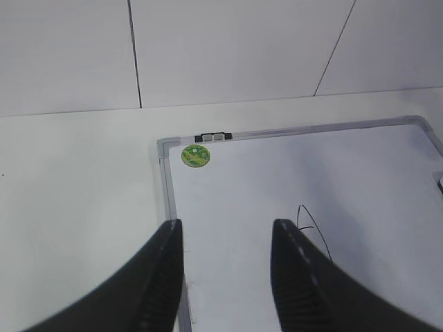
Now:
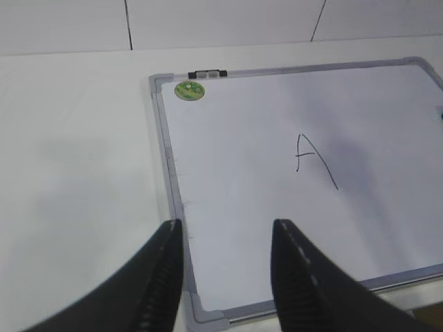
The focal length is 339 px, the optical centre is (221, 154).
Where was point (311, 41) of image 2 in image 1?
[314, 95]
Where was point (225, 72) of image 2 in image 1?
[230, 134]
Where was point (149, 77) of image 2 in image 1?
[157, 142]
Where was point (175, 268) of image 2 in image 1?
on the gripper
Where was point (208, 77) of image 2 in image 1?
[213, 140]
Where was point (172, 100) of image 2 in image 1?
[178, 166]
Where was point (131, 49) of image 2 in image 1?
[140, 107]
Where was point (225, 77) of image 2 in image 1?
[230, 140]
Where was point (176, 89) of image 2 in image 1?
[183, 154]
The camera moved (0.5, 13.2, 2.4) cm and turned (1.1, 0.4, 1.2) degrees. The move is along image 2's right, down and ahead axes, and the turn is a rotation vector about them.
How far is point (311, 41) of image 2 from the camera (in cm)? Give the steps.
Match in image 1: (314, 95)
Lens distortion: small
With the camera's turn undone = (314, 95) rotated by (-1.1, -0.4, -1.2) degrees = (310, 100)
Parallax in y = 100 - 41 = 59 px
Pixels from centre = 100 - 154 = -54 px
Depth = (focal length * move down - pixels from centre * move ahead) / parallax = (339 * 13.2 - (-54) * 2.4) / 59 = (4474.8 - (-129.6)) / 59 = 4604.4 / 59 = 78.0 cm
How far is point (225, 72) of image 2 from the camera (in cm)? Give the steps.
Match in image 1: (230, 134)
Lens distortion: small
With the camera's turn undone = (230, 134) rotated by (-1.1, -0.4, -1.2) degrees = (227, 140)
Parallax in y = 140 - 72 = 68 px
Pixels from centre = 140 - 154 = -14 px
Depth = (focal length * move down - pixels from centre * move ahead) / parallax = (339 * 13.2 - (-14) * 2.4) / 68 = (4474.8 - (-33.6)) / 68 = 4508.4 / 68 = 66.3 cm
